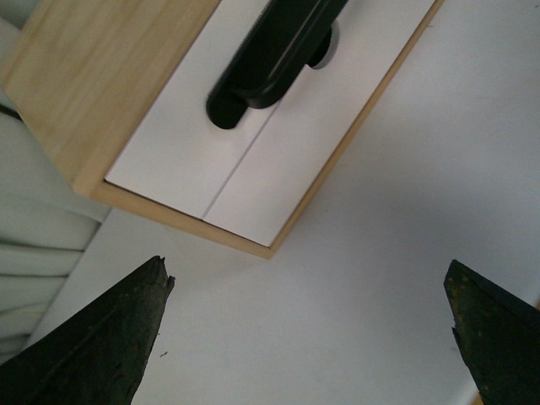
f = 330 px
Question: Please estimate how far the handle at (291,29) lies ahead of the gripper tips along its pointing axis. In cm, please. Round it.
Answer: 15 cm.

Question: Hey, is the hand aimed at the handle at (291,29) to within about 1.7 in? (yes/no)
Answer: No.

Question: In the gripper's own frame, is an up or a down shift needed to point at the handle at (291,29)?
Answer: Up.

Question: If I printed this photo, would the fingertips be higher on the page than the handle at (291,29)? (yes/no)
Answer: No.

